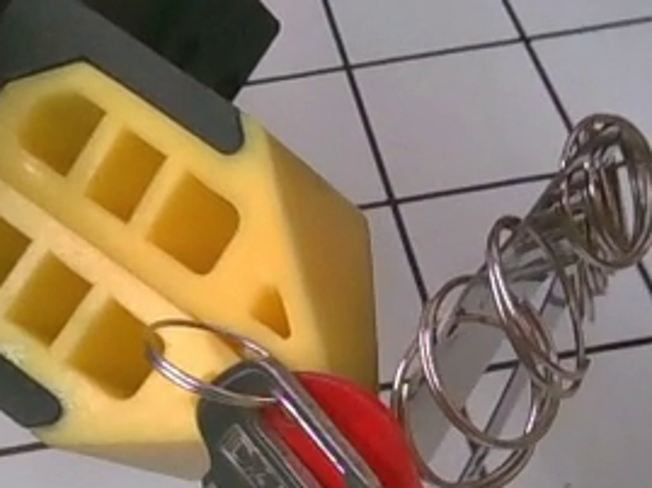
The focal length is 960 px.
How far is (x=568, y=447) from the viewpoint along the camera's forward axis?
39.4 cm

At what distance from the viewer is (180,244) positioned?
12.3cm

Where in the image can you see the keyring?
(522, 304)

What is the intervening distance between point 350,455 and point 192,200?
0.134 feet

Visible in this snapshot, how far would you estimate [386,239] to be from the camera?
18.19 inches

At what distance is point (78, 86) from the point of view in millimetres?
126

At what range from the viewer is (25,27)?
0.130 m

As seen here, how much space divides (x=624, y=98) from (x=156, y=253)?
0.443 metres

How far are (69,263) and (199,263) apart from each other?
1.7 cm

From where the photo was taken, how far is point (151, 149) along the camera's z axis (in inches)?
4.93

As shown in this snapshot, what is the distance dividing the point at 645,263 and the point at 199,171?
1.211ft

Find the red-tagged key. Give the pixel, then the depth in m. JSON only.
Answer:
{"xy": [267, 474], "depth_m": 0.107}

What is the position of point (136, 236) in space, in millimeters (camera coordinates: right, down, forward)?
(-24, -1, 122)

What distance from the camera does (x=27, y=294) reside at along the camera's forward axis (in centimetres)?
12.4

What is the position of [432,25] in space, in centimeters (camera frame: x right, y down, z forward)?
(5.9, -12.3, 55.9)

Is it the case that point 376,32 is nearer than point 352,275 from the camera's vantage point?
No

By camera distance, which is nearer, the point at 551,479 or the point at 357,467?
the point at 357,467

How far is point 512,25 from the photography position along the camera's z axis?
0.558 m
